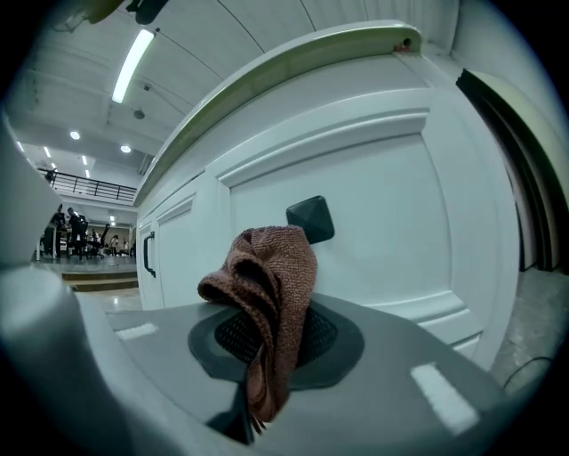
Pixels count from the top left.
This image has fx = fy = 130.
* **the spot at pixel (376, 195)/the spot at pixel (184, 221) farther from lens:** The spot at pixel (184, 221)
* **true distance the spot at pixel (341, 120) to the spot at pixel (225, 216):** 151 mm
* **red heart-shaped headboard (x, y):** Not in frame
